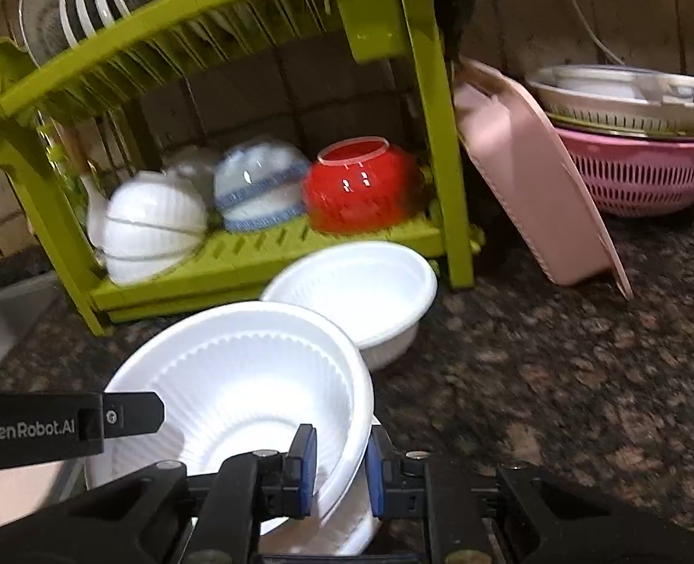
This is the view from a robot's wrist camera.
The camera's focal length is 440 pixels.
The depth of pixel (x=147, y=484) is 0.074 m.
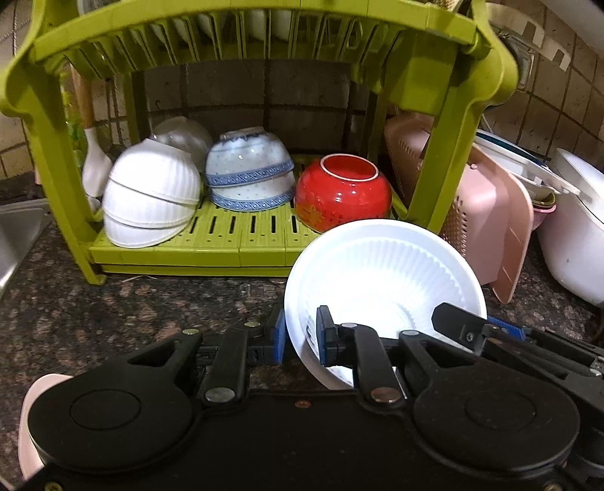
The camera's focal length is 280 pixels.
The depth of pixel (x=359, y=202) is 0.295 m.
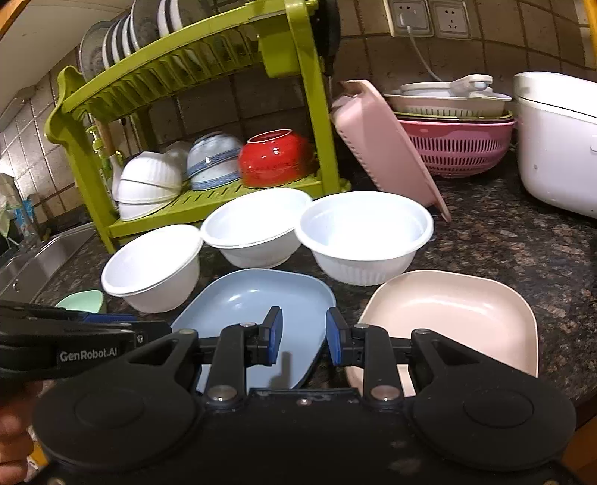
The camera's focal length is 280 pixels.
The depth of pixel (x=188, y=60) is 0.320 m.
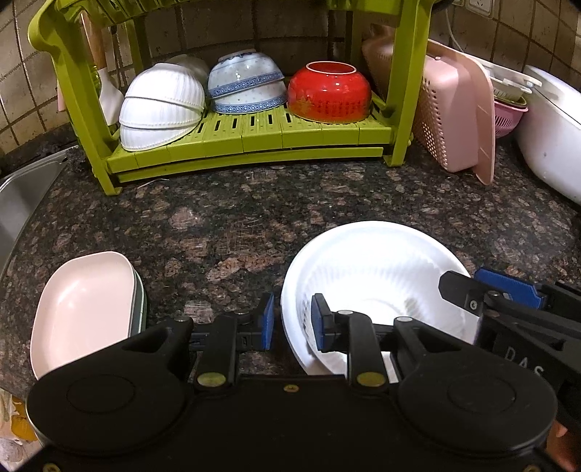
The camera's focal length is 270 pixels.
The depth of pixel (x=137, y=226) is 0.286 m.
